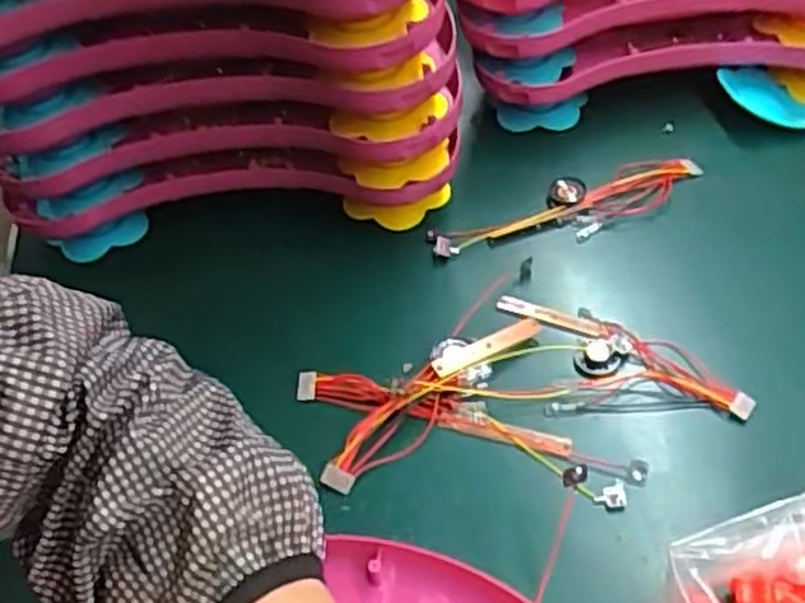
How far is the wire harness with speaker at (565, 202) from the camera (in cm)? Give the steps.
Opposite edges: (427, 234), (700, 176)
Physical span: about 20.5 cm
Apparent span = sqrt((700 - 427)^2 + (234 - 176)^2) = 279 px
Focal length: about 840 px
Distance from the camera = focal length * physical span / apparent span = 840 * 20.5 / 279 = 61.7 cm
